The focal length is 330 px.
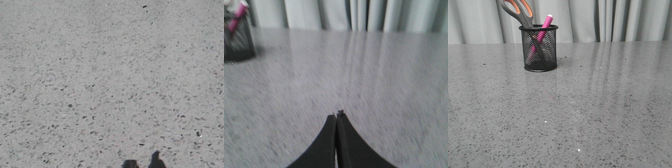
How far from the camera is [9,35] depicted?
0.35m

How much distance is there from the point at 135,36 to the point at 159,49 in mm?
36

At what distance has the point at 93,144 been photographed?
0.634 ft

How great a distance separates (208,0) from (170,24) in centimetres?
6.4

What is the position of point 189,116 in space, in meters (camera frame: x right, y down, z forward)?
(0.048, 0.020, 0.199)

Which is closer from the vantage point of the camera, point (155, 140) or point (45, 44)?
point (155, 140)

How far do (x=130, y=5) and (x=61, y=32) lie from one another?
0.08 m

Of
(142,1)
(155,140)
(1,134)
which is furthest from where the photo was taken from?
(142,1)

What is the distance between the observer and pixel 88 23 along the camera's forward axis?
0.34 m

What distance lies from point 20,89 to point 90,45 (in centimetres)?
7.5

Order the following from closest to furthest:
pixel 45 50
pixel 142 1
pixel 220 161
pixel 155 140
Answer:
1. pixel 220 161
2. pixel 155 140
3. pixel 45 50
4. pixel 142 1

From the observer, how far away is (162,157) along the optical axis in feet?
0.58

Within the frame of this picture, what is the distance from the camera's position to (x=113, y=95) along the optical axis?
0.23m

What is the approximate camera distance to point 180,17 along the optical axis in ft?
1.05

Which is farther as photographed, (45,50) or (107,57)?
(45,50)

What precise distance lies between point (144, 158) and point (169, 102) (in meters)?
0.05

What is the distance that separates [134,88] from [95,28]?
116mm

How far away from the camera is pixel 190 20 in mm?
310

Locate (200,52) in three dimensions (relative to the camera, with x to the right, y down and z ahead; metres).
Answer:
(0.071, -0.025, 0.259)

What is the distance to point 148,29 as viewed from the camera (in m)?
0.31

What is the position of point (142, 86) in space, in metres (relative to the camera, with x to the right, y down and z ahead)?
(0.022, 0.001, 0.234)

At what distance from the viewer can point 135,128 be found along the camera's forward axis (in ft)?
0.65

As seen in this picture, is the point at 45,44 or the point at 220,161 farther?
the point at 45,44
